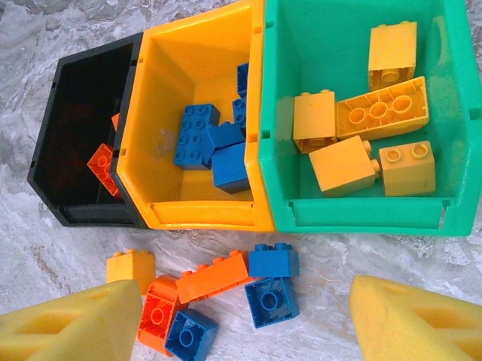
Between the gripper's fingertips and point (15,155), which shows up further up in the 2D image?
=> point (15,155)
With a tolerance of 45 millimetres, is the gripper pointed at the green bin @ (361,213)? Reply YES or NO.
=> NO
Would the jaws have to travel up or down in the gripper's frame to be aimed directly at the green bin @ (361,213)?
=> down
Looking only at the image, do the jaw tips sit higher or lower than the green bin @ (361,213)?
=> lower
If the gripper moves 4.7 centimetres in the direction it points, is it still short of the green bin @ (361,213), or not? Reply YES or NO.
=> YES
